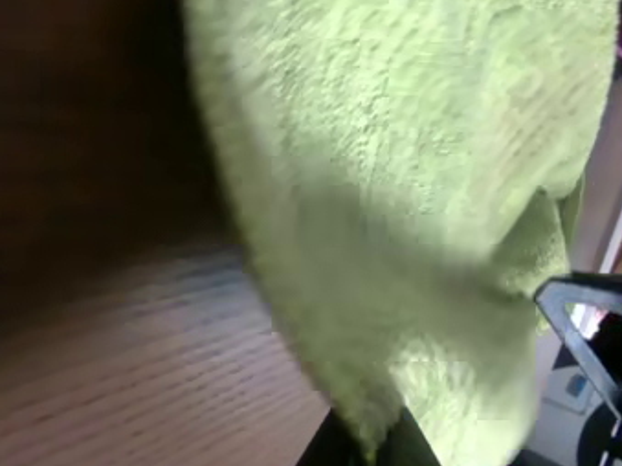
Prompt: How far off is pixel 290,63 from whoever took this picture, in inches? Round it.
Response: Looks like 4 in.

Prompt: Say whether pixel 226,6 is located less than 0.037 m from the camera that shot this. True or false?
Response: false

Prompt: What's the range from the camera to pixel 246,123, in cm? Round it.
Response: 10 cm.

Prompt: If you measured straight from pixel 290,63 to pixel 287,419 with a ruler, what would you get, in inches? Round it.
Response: Somewhere around 4 in.

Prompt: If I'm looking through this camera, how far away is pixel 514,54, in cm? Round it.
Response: 19 cm from the camera.

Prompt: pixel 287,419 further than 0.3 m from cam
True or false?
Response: false

